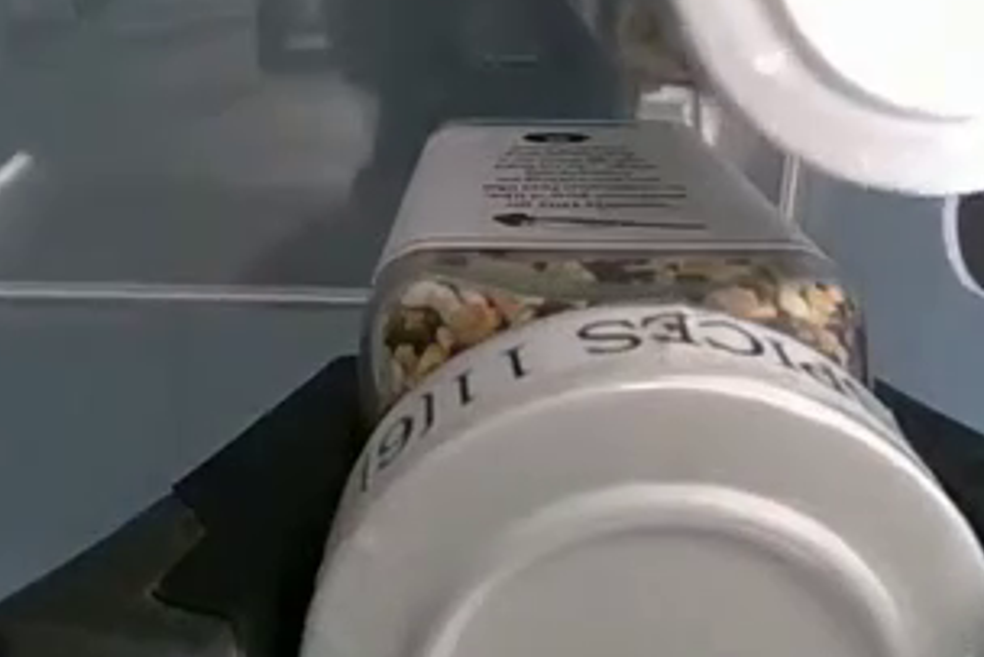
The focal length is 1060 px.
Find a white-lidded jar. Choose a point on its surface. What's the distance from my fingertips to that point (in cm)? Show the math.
Where the fingertips would meet: pixel (597, 403), depth ~ 10.9 cm
White-lidded jar: pixel (661, 610), depth ~ 6.7 cm
Ahead = object depth - fingertip depth = 6.7 - 10.9 = -4.2 cm
Right of the fingertips ~ 0.0 cm
Down from the fingertips ~ 0.6 cm
Straight-line distance = sqrt(ahead**2 + right**2 + down**2) = sqrt((-4.2)**2 + 0.0**2 + 0.6**2) = 4.2 cm
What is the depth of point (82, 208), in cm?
21.1
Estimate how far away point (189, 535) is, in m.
0.068
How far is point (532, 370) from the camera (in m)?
0.070
